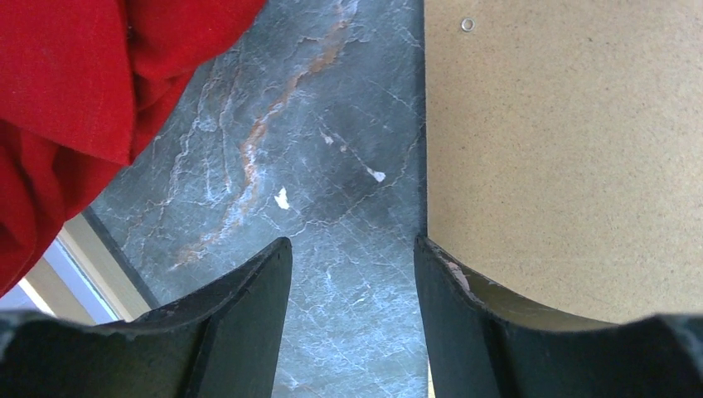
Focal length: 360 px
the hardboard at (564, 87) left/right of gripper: right
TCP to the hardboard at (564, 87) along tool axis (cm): 1.7
